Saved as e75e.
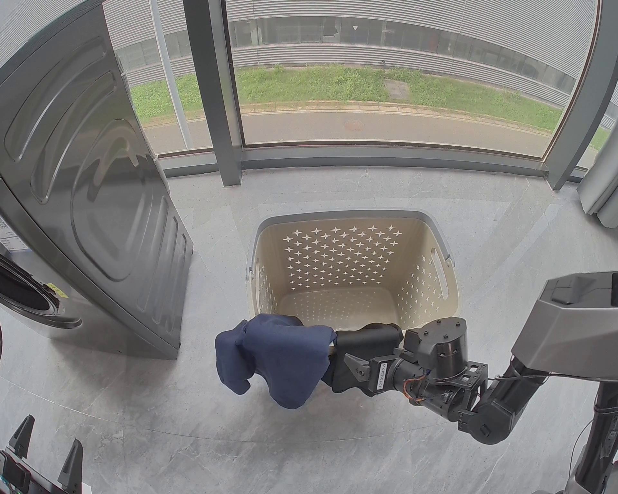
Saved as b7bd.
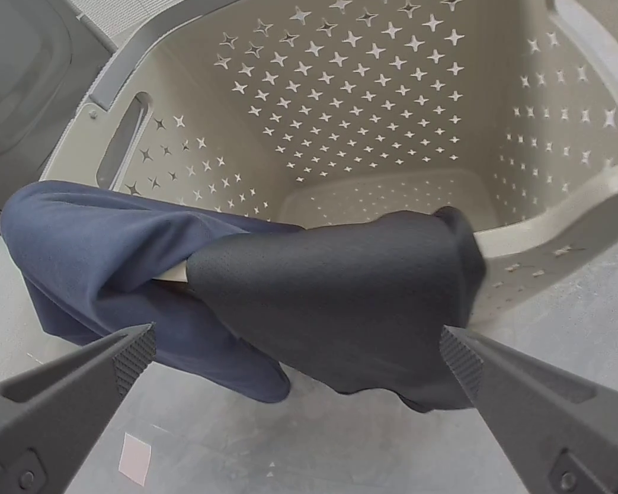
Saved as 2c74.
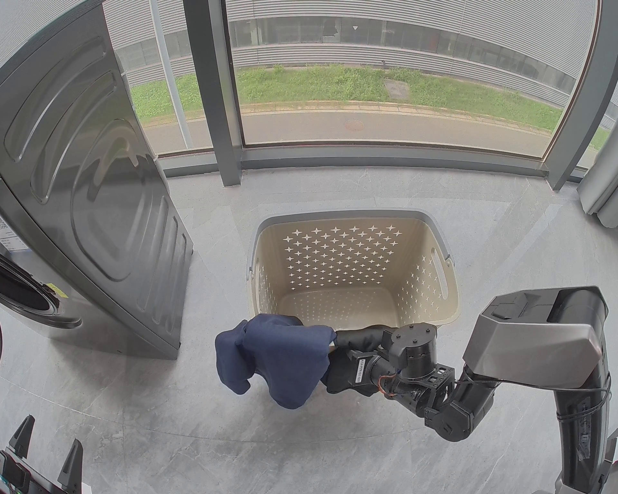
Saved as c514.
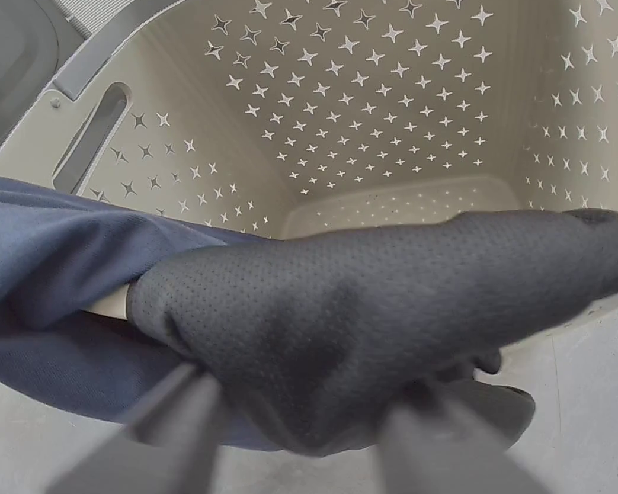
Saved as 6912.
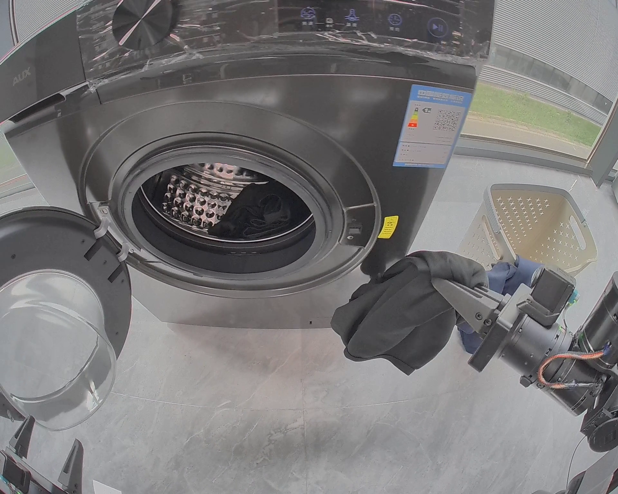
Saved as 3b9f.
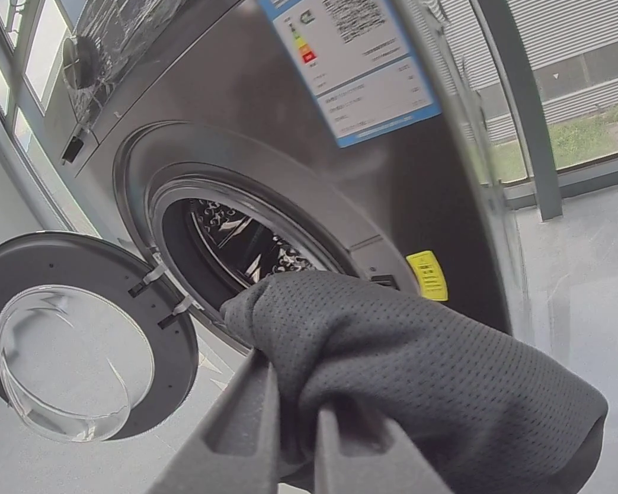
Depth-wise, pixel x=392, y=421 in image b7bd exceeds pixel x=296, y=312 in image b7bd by 0.232 m.
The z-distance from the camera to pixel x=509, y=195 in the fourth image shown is 0.350 m.
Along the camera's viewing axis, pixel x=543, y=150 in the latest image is 0.663 m out.
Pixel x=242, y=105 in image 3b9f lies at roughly 0.202 m from the camera.
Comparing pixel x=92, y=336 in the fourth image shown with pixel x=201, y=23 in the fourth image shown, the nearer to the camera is pixel x=92, y=336 in the fourth image shown.
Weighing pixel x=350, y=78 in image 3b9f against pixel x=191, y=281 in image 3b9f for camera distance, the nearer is pixel x=350, y=78 in image 3b9f.
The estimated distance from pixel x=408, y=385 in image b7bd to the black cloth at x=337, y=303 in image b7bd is 0.128 m.
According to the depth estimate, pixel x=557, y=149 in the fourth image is 0.225 m from the camera.
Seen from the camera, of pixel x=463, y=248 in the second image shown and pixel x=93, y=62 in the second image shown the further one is pixel x=93, y=62 in the second image shown.
